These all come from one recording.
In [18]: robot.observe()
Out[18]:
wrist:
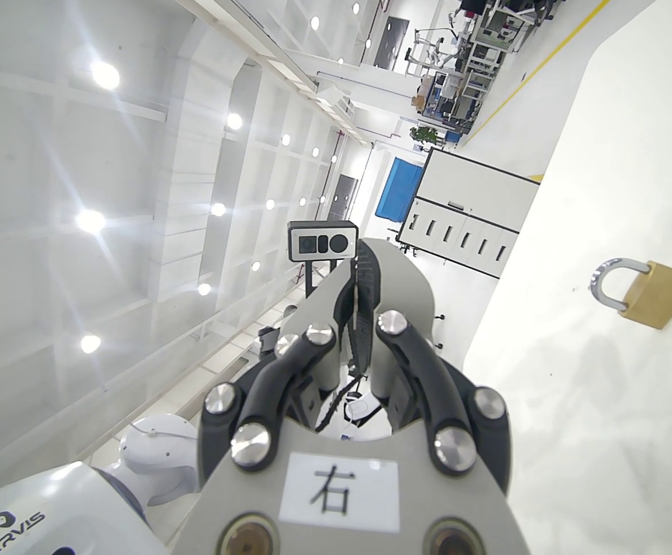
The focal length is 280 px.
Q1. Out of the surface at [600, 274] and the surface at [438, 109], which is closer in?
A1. The surface at [600, 274].

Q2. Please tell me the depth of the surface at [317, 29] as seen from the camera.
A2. 4.15m.

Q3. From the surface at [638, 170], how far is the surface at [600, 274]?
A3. 0.16m.

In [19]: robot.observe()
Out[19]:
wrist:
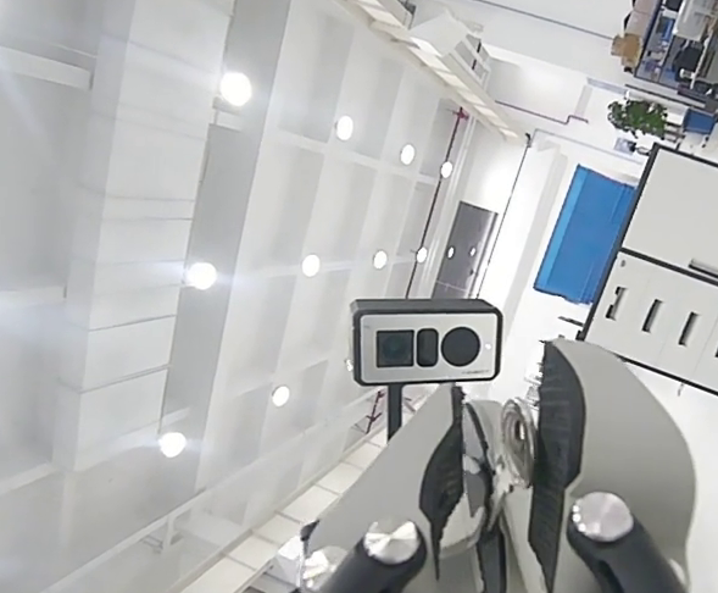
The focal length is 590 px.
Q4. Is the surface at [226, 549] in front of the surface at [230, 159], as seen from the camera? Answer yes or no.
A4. No.

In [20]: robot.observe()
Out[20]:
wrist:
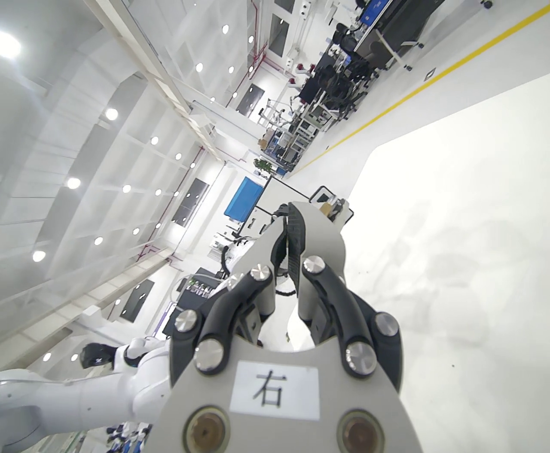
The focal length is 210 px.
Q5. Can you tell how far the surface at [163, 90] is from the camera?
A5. 3.81m.

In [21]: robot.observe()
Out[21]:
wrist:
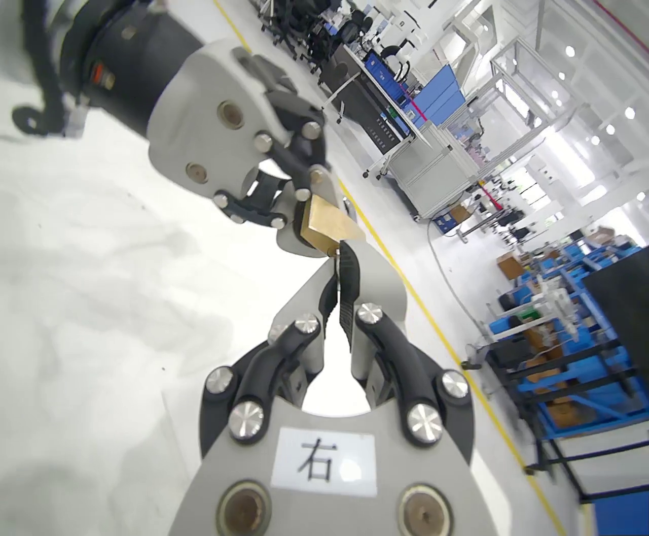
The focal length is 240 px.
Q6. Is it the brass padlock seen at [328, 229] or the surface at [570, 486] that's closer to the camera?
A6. The brass padlock seen at [328, 229].

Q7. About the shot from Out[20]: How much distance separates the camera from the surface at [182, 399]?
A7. 0.05m.

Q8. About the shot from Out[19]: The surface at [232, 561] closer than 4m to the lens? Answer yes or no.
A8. No.

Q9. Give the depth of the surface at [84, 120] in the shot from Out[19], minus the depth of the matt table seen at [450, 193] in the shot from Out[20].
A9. 3.09m.

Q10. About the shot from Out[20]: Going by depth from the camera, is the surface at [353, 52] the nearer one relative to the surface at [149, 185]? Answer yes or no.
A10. Yes.

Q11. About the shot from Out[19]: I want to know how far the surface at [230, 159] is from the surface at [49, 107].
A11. 1.28m.

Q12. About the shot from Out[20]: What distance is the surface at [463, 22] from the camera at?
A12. 1.78m.

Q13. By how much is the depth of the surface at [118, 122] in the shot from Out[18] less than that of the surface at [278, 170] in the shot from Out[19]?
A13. 2.26m.

